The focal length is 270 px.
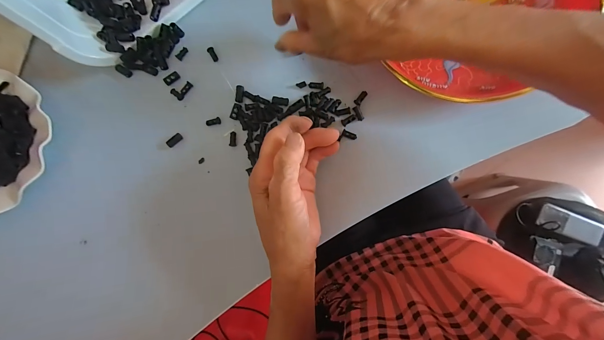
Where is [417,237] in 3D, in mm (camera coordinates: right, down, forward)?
(166, 97, 383)

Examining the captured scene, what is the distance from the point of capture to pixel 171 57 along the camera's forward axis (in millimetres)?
322

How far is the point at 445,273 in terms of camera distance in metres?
0.310

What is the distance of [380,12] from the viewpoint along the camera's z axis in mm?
194

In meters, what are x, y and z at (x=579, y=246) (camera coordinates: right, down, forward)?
(0.619, 0.171, 0.596)

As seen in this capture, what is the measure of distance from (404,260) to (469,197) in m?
0.695

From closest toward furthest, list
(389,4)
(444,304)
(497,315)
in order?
(389,4) < (497,315) < (444,304)

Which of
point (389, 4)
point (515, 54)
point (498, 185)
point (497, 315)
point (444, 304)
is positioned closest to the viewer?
point (515, 54)

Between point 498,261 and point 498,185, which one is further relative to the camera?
point 498,185

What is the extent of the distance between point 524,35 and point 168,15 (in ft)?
1.130

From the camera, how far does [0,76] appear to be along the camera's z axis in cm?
31.7

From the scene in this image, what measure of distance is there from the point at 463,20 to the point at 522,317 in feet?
0.731

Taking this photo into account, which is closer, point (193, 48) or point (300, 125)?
point (300, 125)

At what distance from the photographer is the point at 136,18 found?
0.314 m

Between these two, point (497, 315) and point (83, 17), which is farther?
point (83, 17)

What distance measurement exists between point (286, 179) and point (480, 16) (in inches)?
6.90

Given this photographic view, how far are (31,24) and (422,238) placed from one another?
501 millimetres

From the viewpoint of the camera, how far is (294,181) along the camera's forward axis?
216 mm

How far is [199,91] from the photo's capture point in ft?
1.044

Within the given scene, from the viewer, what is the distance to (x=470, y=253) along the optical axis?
0.320 m

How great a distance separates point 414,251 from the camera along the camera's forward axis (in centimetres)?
37.8

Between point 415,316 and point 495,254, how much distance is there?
0.121 m

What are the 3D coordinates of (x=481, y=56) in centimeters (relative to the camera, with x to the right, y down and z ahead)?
(12.2, -7.7, 18.2)
